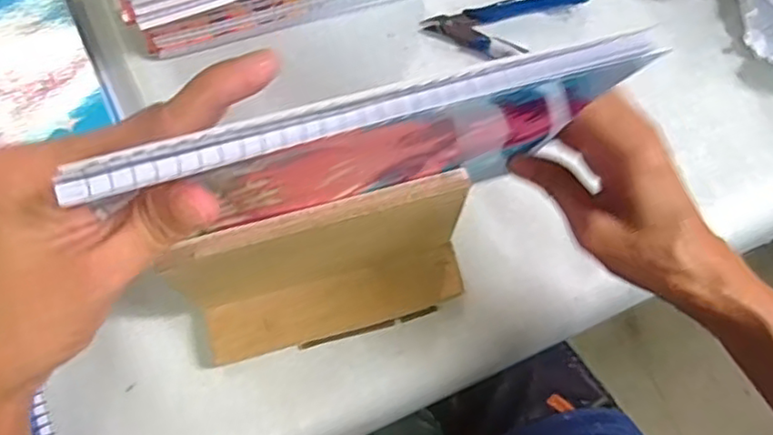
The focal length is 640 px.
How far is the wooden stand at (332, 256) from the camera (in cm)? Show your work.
Edges: (156, 264), (471, 183)
True size: about 17.8 cm
Size in pixels = sqrt((471 - 156)^2 + (264 - 183)^2) = 325 px
Distance from the camera = focal length * true size / size in pixels = 640 * 17.8 / 325 = 35.1 cm
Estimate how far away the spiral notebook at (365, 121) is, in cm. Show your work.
Edges: (54, 192), (668, 51)
True size: about 25.4 cm
Size in pixels = sqrt((668 - 54)^2 + (192 - 51)^2) = 630 px
Distance from the camera = focal length * true size / size in pixels = 640 * 25.4 / 630 = 25.8 cm
